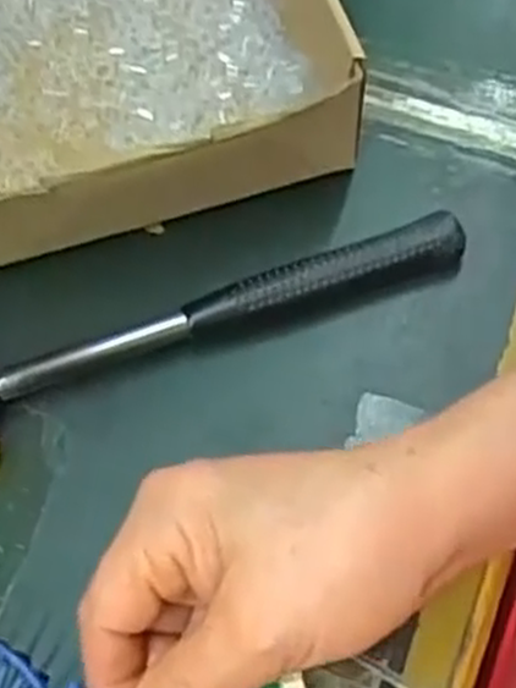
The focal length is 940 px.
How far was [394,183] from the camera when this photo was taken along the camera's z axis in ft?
1.457

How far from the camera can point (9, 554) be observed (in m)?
0.361

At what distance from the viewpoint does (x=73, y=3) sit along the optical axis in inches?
18.57

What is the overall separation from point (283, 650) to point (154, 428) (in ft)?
0.462

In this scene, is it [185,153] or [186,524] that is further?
[185,153]

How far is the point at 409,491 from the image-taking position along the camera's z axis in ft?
0.895

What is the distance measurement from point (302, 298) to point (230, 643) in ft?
0.570

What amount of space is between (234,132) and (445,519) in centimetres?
18.1

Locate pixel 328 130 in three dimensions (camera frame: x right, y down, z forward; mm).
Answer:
(30, -92, 405)

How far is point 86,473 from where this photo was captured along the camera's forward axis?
37.5 cm

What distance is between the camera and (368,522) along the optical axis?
26.7 centimetres

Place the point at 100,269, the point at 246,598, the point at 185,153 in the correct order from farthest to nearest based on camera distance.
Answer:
1. the point at 100,269
2. the point at 185,153
3. the point at 246,598

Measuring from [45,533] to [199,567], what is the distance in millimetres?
113

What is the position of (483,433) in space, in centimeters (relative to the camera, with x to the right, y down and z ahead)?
(6.7, 2.6, 28.4)

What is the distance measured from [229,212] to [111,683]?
22.5cm

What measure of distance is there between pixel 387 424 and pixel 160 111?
182mm

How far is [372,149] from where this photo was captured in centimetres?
45.1

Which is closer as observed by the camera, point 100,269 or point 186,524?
point 186,524

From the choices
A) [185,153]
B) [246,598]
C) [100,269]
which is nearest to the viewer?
[246,598]

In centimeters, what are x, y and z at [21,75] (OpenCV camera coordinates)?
(-11.6, -13.2, 45.8)

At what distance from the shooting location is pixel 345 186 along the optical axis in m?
0.446

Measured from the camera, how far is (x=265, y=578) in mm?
259

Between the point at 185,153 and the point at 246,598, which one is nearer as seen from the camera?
the point at 246,598
